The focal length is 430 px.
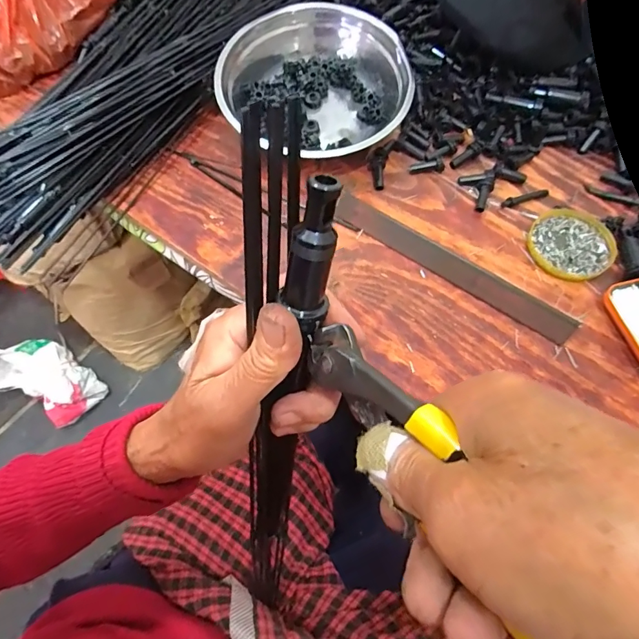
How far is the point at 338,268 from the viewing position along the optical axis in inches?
17.82

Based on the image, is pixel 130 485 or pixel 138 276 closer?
pixel 130 485

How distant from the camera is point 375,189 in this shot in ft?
1.650

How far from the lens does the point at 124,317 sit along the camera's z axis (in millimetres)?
1051

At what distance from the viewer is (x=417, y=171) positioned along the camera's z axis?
51.2cm

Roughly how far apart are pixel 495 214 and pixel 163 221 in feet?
1.218

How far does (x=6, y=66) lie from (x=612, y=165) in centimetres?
77.4

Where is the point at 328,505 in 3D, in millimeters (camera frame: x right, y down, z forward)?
(12, 235, 544)

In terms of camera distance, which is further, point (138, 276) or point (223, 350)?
point (138, 276)

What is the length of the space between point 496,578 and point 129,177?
534 mm

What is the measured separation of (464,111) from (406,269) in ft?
0.805

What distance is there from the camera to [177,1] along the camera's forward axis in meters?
0.616

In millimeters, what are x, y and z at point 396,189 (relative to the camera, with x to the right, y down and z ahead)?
(90, -151, 503)

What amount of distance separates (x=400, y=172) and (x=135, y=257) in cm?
61.9

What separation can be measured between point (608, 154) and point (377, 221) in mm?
299

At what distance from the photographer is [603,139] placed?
510 millimetres

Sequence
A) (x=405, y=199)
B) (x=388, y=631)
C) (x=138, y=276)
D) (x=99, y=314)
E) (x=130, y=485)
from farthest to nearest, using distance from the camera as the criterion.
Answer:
1. (x=99, y=314)
2. (x=138, y=276)
3. (x=405, y=199)
4. (x=388, y=631)
5. (x=130, y=485)

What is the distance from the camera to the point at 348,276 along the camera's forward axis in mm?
451

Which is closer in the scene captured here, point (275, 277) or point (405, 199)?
point (275, 277)

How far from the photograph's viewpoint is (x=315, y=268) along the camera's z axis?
18.5cm

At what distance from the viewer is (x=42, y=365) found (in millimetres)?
1144

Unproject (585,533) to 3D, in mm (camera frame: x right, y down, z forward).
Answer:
(53, 42, 86)

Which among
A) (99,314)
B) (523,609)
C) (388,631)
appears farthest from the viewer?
(99,314)
